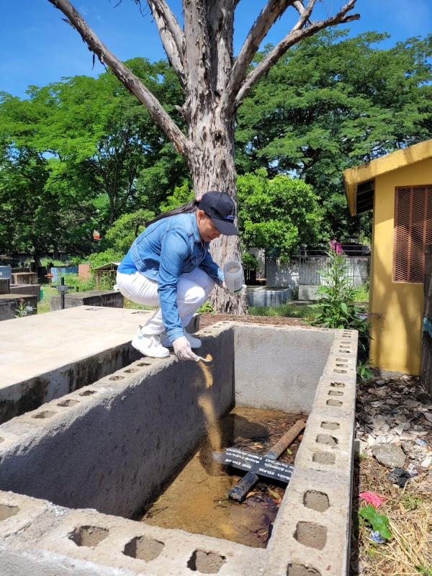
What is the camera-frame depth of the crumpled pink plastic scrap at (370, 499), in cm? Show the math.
Edges: (360, 492), (381, 505)
Actual size parallel to the image plane ~ 18.1 cm
Apparent size = sqrt((381 - 360)**2 + (505 - 492)**2) = 25 px
Focal length ~ 450 px
Distance = focal length * actual size / apparent size = 450 * 18.1 / 25 = 325.8 cm
